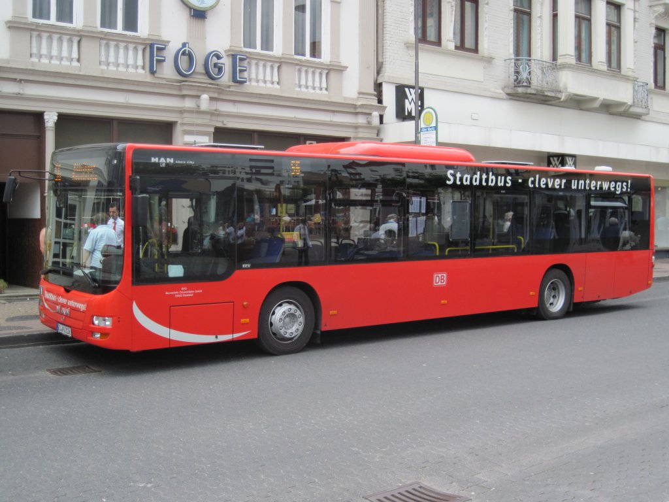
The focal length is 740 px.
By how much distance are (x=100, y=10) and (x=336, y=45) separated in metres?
5.79

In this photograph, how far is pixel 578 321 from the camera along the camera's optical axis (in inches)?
537

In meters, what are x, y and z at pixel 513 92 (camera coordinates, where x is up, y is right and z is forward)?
(4.69, 5.29, 22.00)

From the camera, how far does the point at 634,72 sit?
26.0 metres

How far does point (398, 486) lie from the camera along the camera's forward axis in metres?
5.16

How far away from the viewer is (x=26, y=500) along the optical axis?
15.7 ft

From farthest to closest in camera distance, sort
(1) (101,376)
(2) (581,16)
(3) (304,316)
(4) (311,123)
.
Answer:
(2) (581,16) > (4) (311,123) > (3) (304,316) > (1) (101,376)

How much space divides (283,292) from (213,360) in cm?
129

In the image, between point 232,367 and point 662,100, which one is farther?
point 662,100

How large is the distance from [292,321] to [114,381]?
2649 millimetres

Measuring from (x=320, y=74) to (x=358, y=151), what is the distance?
7.54 meters

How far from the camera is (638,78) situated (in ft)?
87.0

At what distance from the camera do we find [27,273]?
15.1 m

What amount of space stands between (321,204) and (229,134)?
699 cm

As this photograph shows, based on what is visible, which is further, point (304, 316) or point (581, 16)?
point (581, 16)

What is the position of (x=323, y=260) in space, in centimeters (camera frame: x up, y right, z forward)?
(-13, -16, 1038)

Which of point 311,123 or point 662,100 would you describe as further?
point 662,100

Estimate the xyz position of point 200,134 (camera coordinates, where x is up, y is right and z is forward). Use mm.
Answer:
(2479, -2854, 15805)

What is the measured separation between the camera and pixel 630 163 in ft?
85.4

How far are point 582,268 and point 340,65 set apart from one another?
779 cm

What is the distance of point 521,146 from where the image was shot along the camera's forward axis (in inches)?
834

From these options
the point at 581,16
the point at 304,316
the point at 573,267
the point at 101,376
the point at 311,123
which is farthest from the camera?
the point at 581,16

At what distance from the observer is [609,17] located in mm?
25672
